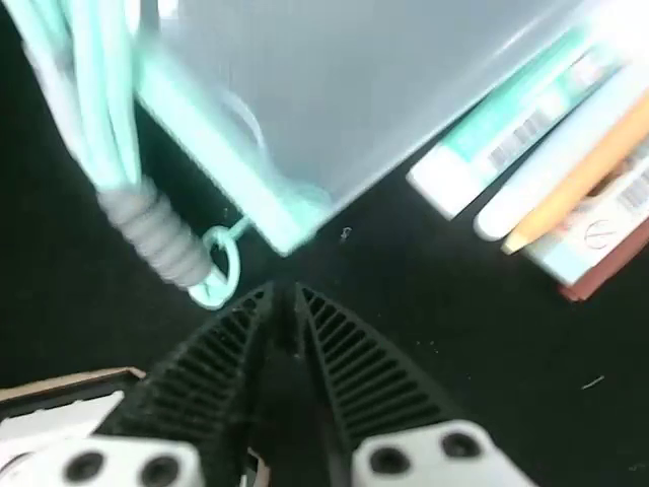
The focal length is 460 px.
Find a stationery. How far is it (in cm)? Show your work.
Location: (553, 167)
Edge pixels: (548, 136), (576, 163)
Span in pixels = √((576 - 548)² + (163 - 136)²) = 39 px
True span ≈ 1.2 cm
Depth = focal length × true span / span in pixels = 460 × 1.2 / 39 = 14.2 cm
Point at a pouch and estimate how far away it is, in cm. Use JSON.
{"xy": [385, 91], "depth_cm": 15.1}
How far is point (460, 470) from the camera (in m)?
0.074
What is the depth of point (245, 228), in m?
0.155
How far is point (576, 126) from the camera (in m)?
0.141
